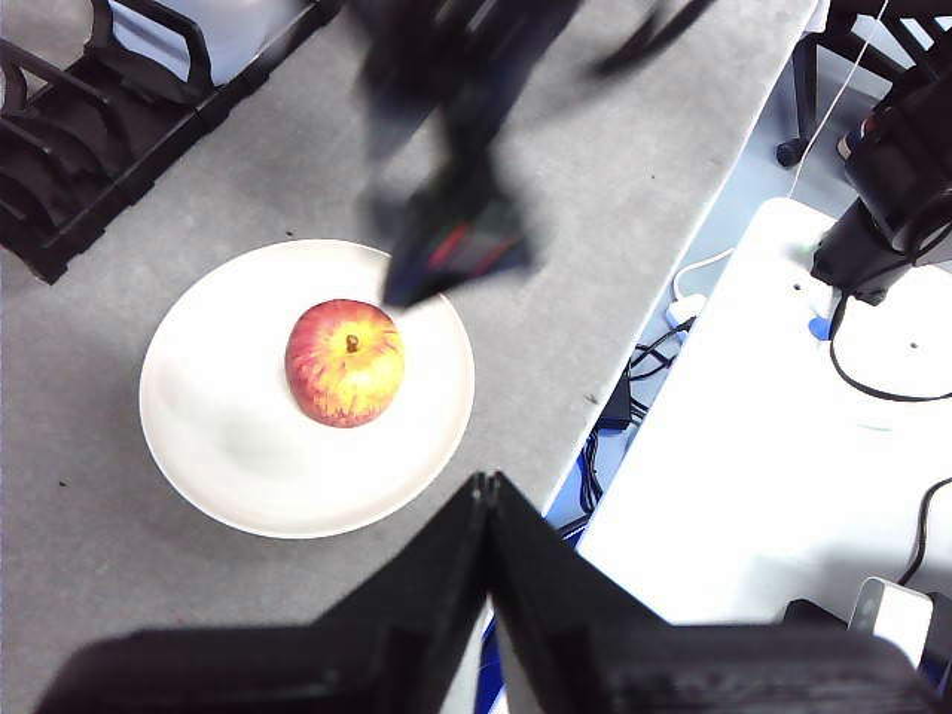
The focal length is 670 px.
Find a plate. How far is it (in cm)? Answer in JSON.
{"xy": [229, 438], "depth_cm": 41.8}
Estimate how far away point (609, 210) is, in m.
0.530
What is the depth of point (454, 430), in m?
0.435
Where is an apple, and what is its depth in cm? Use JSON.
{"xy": [345, 345], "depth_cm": 40.6}
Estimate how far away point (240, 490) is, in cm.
40.3
